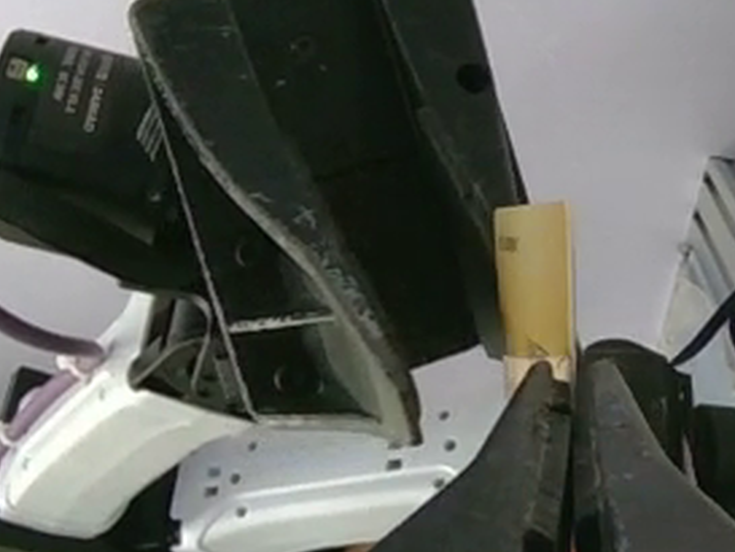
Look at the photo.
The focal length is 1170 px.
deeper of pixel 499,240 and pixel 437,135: pixel 437,135
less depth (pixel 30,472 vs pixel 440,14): pixel 440,14
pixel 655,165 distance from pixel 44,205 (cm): 54.1
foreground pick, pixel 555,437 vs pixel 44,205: pixel 555,437
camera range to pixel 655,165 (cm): 80.7
